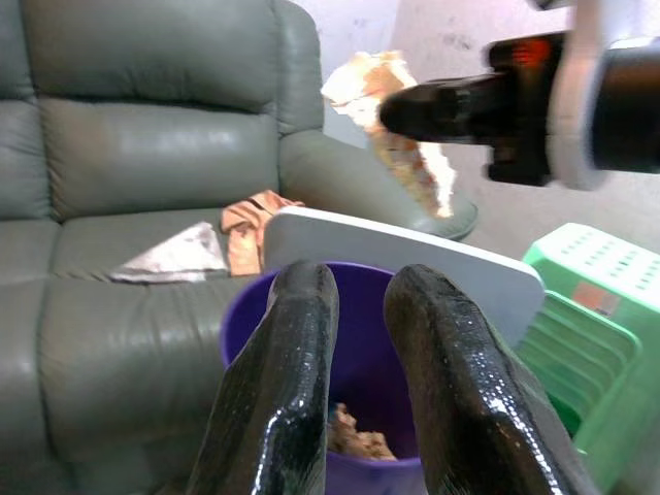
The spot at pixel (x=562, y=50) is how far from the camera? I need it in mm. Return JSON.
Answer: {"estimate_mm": 160}
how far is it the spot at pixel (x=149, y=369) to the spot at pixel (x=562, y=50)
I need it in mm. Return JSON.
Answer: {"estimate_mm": 622}
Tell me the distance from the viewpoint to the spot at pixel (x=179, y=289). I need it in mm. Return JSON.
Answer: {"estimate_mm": 725}
